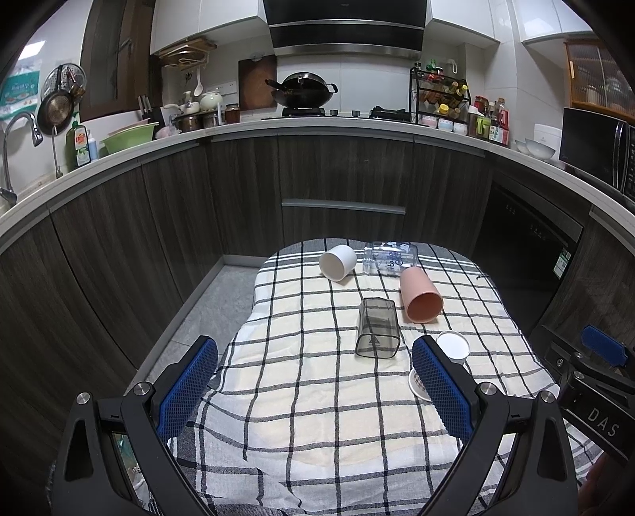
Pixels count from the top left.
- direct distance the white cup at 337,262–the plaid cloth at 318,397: 0.282 meters.
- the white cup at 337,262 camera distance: 0.512 meters.
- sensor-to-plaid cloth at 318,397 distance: 0.315 meters.
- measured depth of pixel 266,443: 0.249 meters.
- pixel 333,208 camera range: 1.129 meters.
